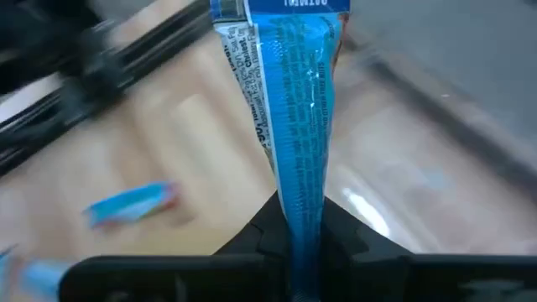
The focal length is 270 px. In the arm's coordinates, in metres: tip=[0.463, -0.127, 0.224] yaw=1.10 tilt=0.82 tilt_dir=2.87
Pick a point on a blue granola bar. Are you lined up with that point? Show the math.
Blue granola bar: at (298, 134)
Spot straight below the gripper: (296, 198)
Error right in the picture: about 0.007 m
Error up in the picture: about 0.005 m
Picture right, in the arm's axes = (cos(yaw), sin(yaw)) = (cos(1.10), sin(1.10)) = (0.454, 0.891)
Picture up, in the arm's axes = (-sin(yaw), cos(yaw)) = (-0.891, 0.454)
Move = error right * picture right + error up * picture up = 0.007 * (0.454, 0.891) + 0.005 * (-0.891, 0.454) = (-0.001, 0.009) m
New position = tip + move = (0.463, -0.127) + (-0.001, 0.009) = (0.462, -0.118) m
Length of the move = sqrt((-0.001)^2 + 0.009^2) = 0.009 m
Lined up (within 0.02 m)? 0.009 < 0.02, so yes
